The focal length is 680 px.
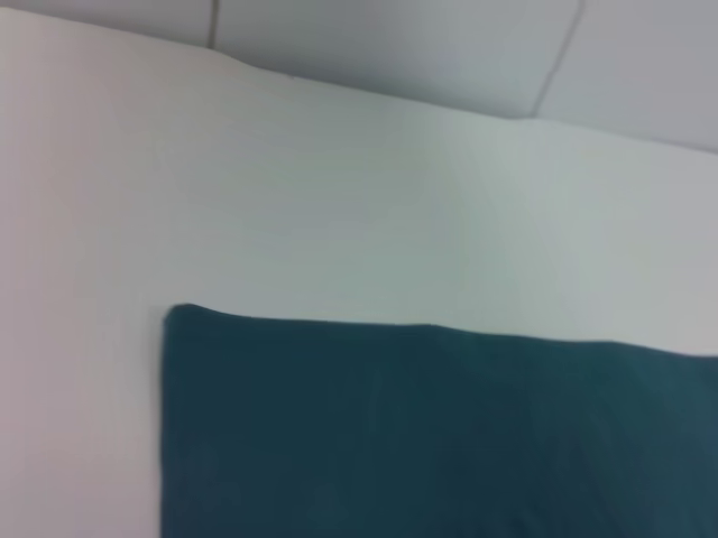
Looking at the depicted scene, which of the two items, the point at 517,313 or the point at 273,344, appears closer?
the point at 273,344

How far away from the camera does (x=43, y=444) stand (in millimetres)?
321

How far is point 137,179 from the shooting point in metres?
0.502

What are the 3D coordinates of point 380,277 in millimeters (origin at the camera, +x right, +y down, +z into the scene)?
(21, 3, 491)

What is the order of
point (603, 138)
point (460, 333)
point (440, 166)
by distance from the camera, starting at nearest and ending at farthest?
point (460, 333), point (440, 166), point (603, 138)

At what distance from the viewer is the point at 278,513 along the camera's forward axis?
324 millimetres

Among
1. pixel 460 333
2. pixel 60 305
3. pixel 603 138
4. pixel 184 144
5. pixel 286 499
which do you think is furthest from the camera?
pixel 603 138

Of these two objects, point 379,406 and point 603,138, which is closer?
point 379,406

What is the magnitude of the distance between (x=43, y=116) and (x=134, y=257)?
0.173 meters

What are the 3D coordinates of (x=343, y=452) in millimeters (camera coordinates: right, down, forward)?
(-4, 95, 362)

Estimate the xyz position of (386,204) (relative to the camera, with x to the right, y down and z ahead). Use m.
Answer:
(0.029, -0.058, 0.573)

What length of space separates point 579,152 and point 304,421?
0.537m

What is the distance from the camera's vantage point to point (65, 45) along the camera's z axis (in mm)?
630

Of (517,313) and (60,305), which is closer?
(60,305)

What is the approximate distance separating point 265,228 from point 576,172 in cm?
38.6

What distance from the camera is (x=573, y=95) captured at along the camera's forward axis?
0.804m

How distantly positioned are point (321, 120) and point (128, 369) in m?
0.367

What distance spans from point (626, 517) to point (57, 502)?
0.952 ft

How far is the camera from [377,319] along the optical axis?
45.3 centimetres

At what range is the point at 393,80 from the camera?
0.748 meters

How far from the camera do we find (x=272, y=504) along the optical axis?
0.326 metres

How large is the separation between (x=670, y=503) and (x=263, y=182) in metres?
0.360

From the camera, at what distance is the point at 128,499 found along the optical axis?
1.023 ft
